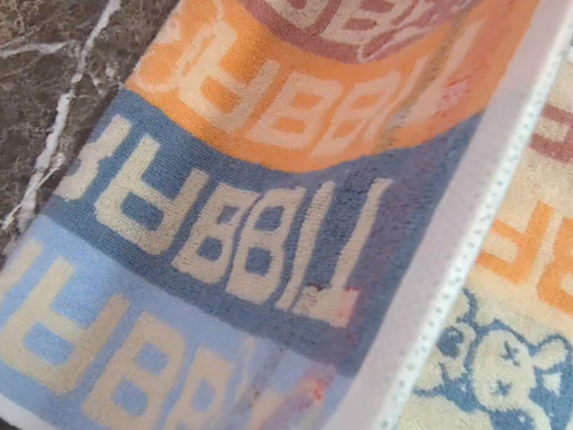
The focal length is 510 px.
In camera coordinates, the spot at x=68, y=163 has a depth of 24.7 cm.
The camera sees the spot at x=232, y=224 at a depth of 22.3 cm.
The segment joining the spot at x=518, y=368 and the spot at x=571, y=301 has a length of 4.0 cm.
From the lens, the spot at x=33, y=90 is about 25.5 cm away.
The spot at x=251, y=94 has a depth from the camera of 24.8 cm.
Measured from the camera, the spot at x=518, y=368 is 22.6 cm away.
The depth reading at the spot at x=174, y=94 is 24.2 cm.
